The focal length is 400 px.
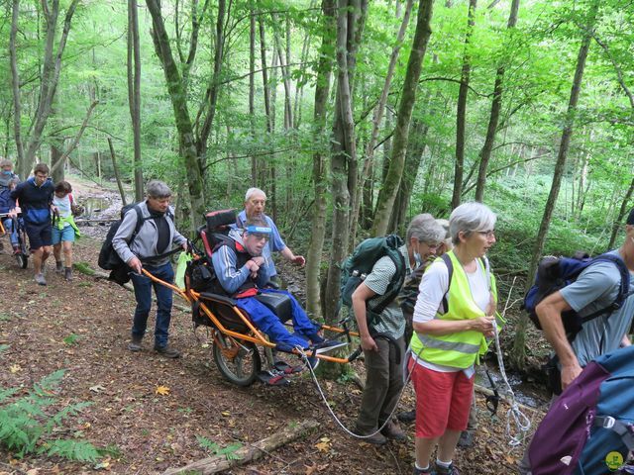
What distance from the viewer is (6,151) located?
705 inches

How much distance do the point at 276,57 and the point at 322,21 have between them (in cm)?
1383

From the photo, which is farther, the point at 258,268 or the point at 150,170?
the point at 150,170

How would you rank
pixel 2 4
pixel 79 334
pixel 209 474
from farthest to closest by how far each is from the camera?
pixel 2 4 → pixel 79 334 → pixel 209 474

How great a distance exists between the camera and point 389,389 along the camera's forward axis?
3725mm

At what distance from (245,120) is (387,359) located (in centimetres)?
619

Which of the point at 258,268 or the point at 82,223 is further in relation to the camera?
the point at 82,223

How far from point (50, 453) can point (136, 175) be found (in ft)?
28.4

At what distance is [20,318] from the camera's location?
5.75 m

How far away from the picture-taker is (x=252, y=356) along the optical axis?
4.36m

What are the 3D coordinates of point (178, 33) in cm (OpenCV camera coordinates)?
(-386, -572, 1124)

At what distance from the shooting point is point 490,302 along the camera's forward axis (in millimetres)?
2766

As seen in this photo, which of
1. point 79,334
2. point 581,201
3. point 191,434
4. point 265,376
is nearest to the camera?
point 191,434

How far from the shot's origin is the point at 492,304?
277cm

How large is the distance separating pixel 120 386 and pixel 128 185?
34578 mm

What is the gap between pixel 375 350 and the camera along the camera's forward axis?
3449mm

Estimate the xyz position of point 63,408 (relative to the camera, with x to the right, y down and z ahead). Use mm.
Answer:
(-2210, 1492, 3512)

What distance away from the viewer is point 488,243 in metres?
2.58

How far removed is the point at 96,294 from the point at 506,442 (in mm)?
7274

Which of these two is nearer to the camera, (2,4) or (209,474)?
(209,474)

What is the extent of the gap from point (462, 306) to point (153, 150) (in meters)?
18.0

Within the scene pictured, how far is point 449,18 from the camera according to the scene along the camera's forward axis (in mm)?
8930

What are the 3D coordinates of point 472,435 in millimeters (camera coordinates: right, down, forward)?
(1552, 1989, 4027)
